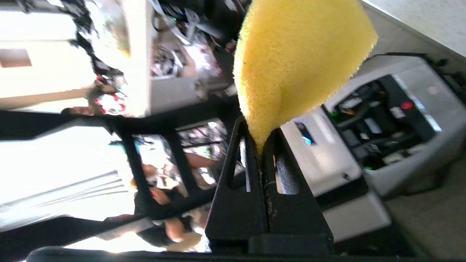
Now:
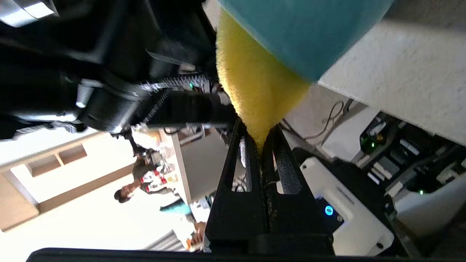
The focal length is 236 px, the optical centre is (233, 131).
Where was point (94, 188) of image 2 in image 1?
[37, 102]
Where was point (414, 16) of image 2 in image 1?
out of view
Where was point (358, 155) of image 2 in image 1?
hidden
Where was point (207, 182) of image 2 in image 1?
hidden
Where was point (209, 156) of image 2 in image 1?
[176, 97]
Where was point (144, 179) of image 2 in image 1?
[101, 102]
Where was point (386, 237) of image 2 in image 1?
[354, 170]
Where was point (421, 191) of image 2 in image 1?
[367, 168]
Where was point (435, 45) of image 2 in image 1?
out of view
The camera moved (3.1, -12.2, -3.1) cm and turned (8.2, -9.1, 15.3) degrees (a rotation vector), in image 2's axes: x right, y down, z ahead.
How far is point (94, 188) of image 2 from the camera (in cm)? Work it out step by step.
In image 1: (37, 102)
Lens distortion: small
Corrected for the turn = (37, 102) rotated by (-8.2, 9.1, -15.3) degrees = (96, 180)
Disparity in y = 180 - 188 = -8 px, too small to triangulate
Estimated depth ≈ 333.6 cm
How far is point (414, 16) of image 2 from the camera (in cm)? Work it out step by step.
In image 1: out of view, so can't triangulate
Estimated depth ≈ 24.0 cm
